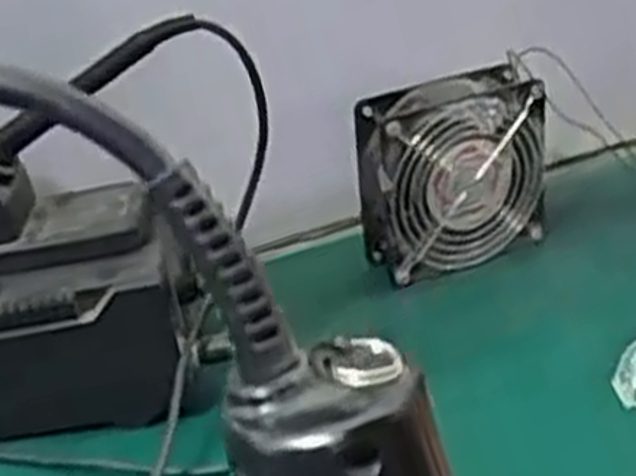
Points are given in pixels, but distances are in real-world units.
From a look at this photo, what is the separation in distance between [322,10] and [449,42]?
0.13m

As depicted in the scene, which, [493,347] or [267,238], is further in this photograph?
[267,238]

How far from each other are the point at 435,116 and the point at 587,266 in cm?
14.2

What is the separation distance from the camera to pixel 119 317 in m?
0.60

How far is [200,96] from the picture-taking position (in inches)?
24.84

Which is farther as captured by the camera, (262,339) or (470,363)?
(470,363)

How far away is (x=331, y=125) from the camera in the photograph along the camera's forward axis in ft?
2.56

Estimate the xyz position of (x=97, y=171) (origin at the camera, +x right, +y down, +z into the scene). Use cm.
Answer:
(-12.8, -3.9, 66.0)

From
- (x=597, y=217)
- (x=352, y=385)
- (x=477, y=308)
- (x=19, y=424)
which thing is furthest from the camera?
(x=597, y=217)

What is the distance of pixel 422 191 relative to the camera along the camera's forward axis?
0.70 m

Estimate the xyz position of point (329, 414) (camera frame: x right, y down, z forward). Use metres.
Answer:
(0.002, 0.030, 0.193)

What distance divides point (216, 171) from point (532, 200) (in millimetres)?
213

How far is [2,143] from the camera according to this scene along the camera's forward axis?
0.61 metres

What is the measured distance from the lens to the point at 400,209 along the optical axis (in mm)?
703

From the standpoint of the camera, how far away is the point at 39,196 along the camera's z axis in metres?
0.66

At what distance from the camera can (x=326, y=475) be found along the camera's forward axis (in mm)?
189

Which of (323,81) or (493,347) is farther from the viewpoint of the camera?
(323,81)

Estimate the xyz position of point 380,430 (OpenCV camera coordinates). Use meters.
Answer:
(0.011, 0.032, 0.190)

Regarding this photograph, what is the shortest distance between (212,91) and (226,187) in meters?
0.09

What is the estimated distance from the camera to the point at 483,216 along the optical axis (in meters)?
0.73

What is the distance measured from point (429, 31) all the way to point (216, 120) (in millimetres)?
204

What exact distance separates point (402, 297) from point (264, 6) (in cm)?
20.0

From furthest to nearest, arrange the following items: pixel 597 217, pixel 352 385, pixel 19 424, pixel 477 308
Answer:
1. pixel 597 217
2. pixel 477 308
3. pixel 19 424
4. pixel 352 385
